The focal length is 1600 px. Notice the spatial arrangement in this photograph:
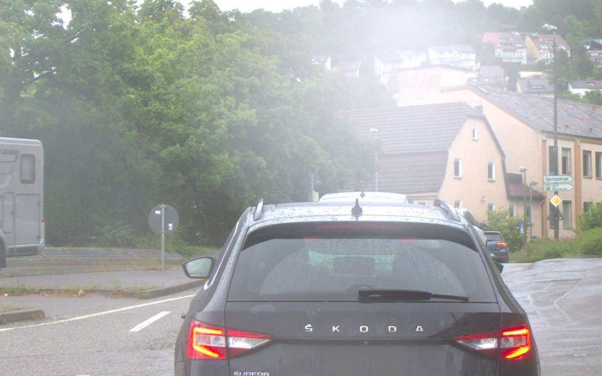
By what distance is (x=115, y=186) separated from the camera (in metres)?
43.6

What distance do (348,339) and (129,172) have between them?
37.4 meters

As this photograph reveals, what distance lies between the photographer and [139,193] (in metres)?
44.5

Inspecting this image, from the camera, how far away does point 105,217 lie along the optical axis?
4349 centimetres

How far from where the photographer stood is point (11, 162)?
97.6 feet

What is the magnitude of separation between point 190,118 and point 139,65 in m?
5.65

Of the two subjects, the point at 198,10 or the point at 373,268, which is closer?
the point at 373,268

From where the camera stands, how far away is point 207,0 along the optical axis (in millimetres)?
67850

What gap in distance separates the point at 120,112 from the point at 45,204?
16354 mm

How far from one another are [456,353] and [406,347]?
24cm

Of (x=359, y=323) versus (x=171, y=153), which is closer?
(x=359, y=323)

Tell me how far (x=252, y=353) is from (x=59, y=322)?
11.6 metres

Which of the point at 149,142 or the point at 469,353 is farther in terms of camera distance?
the point at 149,142

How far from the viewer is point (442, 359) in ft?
22.0

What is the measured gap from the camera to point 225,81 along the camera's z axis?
177 feet

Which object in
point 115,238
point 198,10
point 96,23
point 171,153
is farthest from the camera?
point 198,10

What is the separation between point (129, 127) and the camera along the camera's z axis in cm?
4529

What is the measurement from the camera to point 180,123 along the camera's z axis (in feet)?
154

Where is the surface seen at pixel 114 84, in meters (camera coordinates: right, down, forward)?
(-5.03, -2.79, 43.29)

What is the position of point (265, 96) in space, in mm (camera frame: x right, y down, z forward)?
(-1205, -3114, 54932)

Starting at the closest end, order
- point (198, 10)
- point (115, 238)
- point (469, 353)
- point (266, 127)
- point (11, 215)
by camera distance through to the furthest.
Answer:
1. point (469, 353)
2. point (11, 215)
3. point (115, 238)
4. point (266, 127)
5. point (198, 10)

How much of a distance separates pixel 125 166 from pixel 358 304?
122 ft

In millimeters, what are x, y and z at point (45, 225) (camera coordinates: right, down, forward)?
(-4950, 726, 30914)
